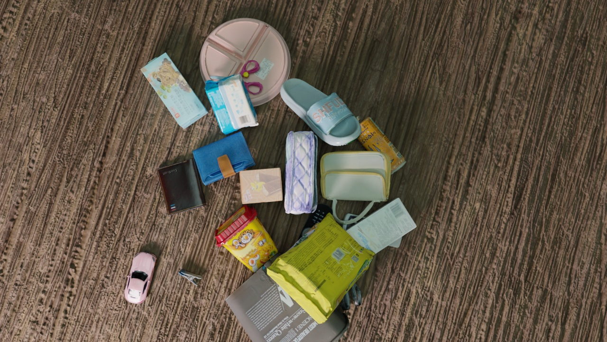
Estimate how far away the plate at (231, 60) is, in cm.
108.6
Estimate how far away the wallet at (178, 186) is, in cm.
106.5
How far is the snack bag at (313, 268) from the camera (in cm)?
93.6
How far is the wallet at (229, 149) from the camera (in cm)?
105.2
